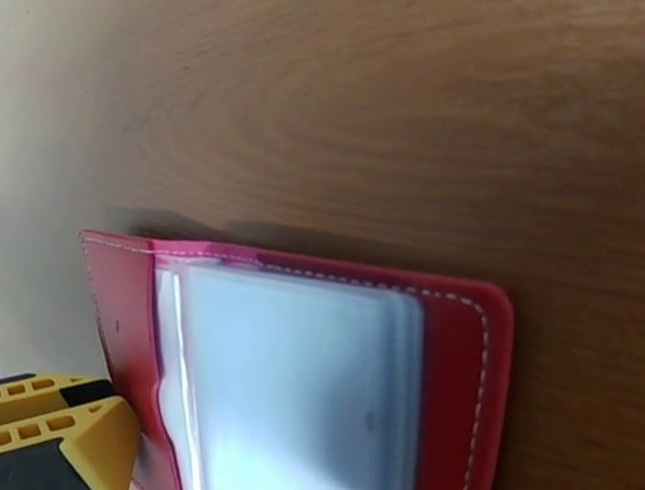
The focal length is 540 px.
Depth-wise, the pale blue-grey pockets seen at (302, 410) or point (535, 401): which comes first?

Point (535, 401)

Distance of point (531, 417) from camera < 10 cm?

Yes

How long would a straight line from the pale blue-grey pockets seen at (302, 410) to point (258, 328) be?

1.9 cm

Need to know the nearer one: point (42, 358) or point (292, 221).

Point (292, 221)

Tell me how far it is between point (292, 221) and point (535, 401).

6.2 cm

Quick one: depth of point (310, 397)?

10.0 cm

